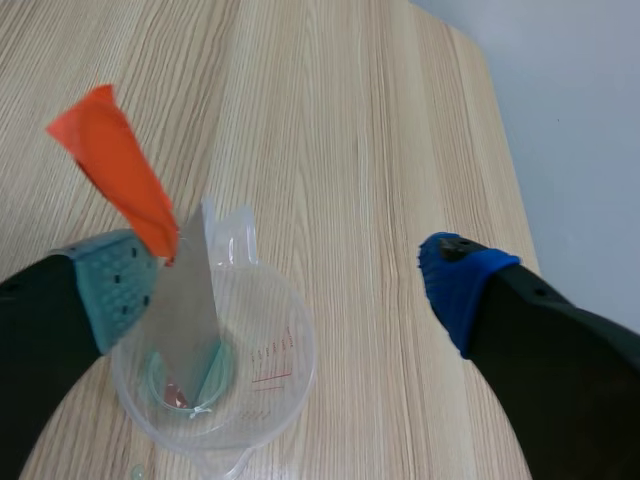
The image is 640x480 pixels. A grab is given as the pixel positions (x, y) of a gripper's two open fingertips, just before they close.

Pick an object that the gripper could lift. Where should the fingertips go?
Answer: [[242, 474], [287, 318]]

